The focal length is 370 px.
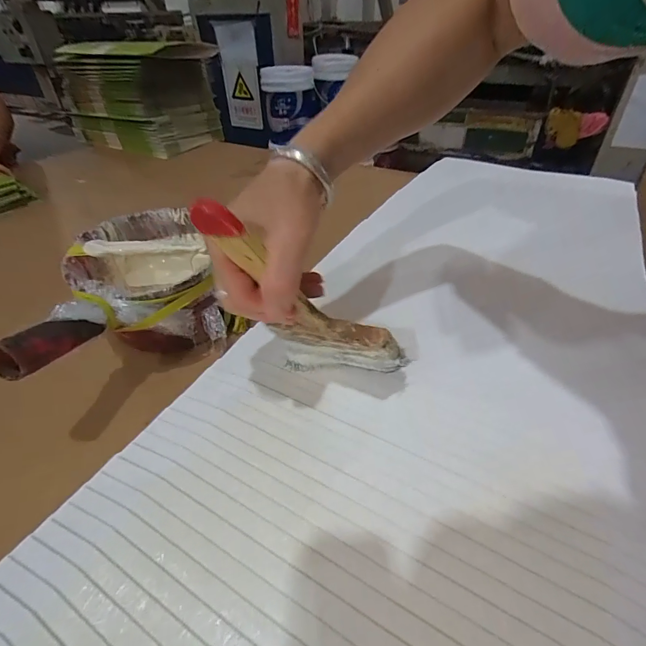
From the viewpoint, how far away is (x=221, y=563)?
232 mm

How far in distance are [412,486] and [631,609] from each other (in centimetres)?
13.3

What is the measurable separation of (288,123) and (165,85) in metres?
1.675

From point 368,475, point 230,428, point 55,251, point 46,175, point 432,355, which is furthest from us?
point 46,175

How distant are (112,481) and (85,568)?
58 mm

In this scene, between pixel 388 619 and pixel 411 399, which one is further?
pixel 411 399

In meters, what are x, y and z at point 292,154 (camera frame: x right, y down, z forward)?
(-0.020, -0.112, 0.249)

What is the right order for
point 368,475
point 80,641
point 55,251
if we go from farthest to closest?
point 55,251 → point 368,475 → point 80,641

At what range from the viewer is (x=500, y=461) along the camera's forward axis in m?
0.281

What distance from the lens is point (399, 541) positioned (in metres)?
0.240

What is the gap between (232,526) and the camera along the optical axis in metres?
0.249

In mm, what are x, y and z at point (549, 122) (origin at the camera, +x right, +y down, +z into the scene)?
(1330, -1172, 2183)

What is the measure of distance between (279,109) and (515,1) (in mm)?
2403

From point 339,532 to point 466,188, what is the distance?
652mm

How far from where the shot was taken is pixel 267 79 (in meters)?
2.170

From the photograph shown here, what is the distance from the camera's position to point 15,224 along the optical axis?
28.62 inches

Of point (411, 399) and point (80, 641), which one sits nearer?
point (80, 641)

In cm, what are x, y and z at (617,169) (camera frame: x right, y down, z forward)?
(144.1, -74.8, 181.9)

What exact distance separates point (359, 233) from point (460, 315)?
0.727 ft

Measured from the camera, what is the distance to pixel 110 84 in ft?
3.096

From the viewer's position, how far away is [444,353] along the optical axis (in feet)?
1.211

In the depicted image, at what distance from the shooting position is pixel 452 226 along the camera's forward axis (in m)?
0.588

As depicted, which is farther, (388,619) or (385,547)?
(385,547)
